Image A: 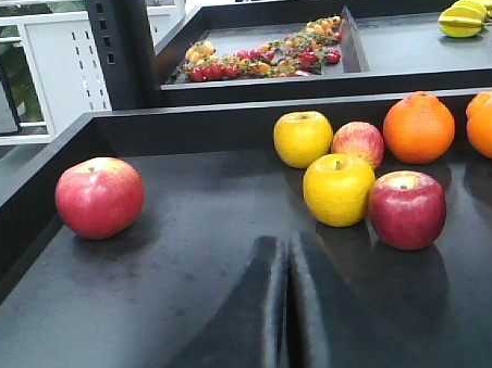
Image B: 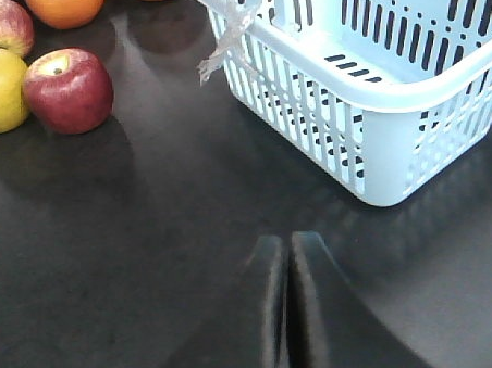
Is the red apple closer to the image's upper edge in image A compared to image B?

No.

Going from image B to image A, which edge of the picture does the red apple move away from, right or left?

Left.

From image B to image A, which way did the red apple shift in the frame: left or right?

Right.

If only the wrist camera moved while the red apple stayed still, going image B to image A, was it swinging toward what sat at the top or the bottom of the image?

The top.

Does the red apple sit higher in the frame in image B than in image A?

Yes.

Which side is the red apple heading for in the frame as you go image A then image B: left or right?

Left.

